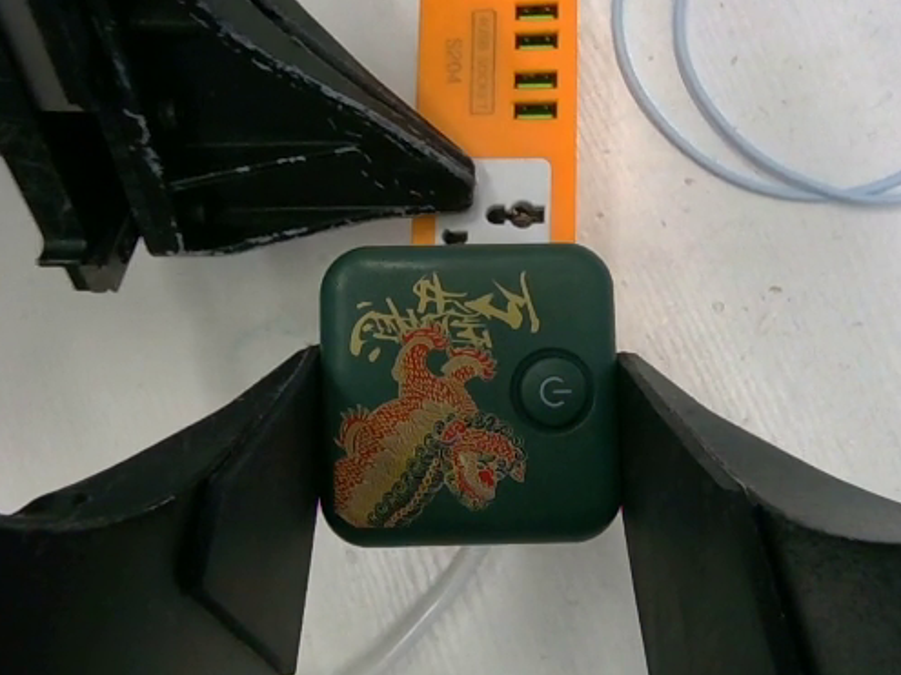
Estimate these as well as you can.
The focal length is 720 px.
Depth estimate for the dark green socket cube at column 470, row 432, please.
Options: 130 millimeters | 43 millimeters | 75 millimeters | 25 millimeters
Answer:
130 millimeters
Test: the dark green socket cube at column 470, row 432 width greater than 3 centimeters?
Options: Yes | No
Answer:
Yes
